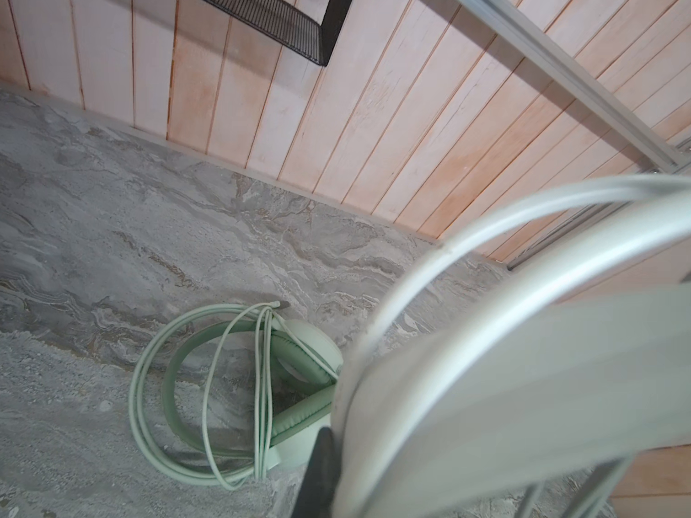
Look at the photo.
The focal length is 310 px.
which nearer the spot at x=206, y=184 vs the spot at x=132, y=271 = the spot at x=132, y=271
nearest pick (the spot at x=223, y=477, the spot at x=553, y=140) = the spot at x=223, y=477
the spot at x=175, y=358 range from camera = 0.31 metres
